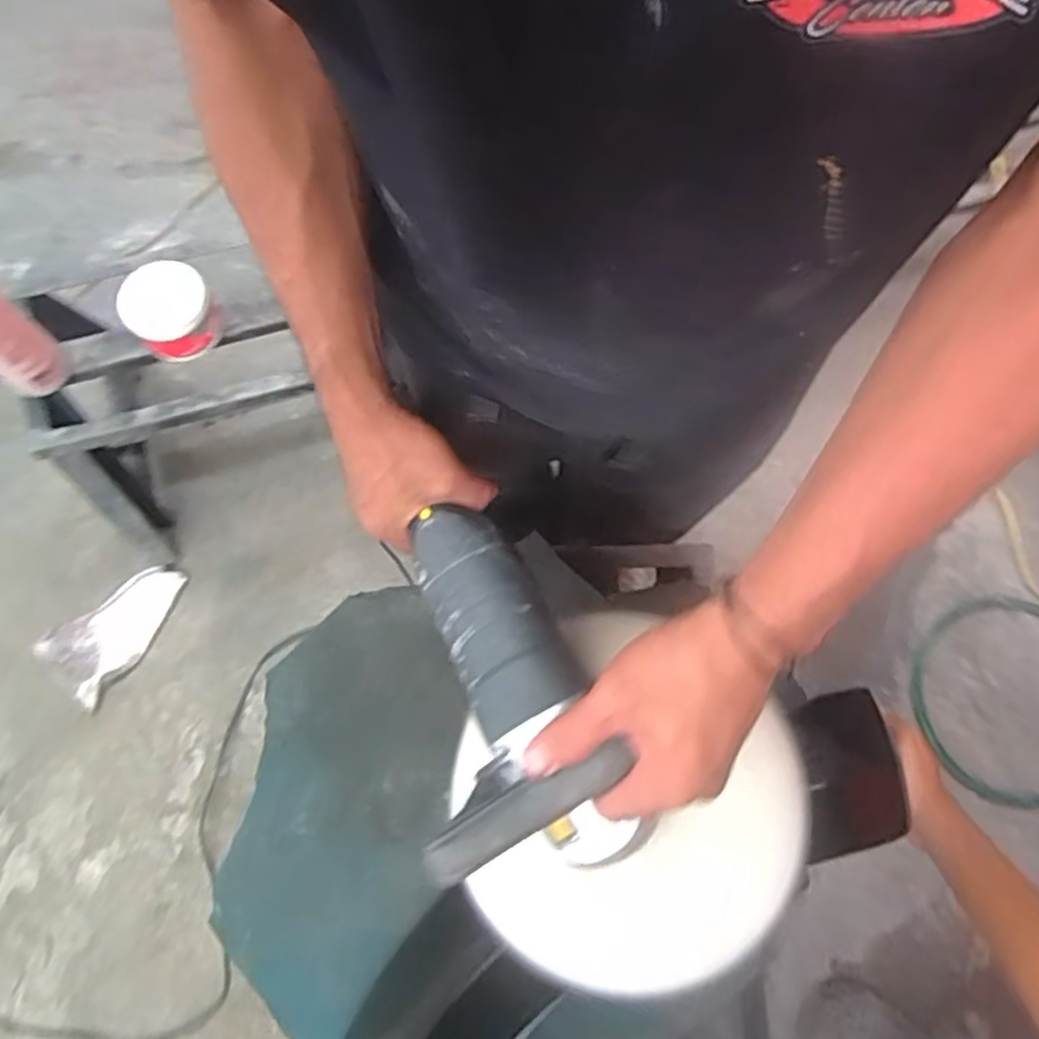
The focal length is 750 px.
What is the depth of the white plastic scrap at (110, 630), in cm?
126.0
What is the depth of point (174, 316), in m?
0.976
